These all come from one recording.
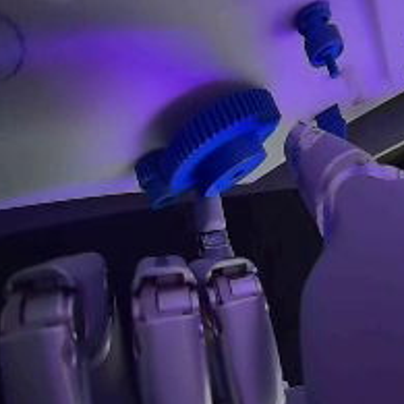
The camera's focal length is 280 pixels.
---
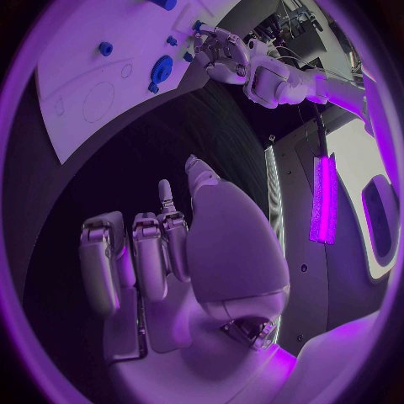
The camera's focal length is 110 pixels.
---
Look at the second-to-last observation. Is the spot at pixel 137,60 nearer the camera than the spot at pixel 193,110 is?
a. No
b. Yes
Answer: b
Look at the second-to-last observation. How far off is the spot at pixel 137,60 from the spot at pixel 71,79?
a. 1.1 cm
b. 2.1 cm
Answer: b
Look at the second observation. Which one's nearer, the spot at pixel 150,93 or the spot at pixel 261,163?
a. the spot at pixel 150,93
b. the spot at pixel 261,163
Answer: a
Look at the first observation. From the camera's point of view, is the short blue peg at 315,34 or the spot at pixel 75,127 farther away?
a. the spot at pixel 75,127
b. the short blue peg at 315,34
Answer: a
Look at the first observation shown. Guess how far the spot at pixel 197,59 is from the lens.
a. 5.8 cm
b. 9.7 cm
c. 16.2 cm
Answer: b
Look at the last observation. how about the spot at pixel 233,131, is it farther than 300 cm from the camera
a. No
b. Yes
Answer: a
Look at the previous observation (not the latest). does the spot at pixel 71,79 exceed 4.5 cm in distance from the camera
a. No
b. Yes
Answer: b
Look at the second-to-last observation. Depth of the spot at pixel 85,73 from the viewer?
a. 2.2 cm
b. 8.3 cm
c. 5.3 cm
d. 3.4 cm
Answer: b
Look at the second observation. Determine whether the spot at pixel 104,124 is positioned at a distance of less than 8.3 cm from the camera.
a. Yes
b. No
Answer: b
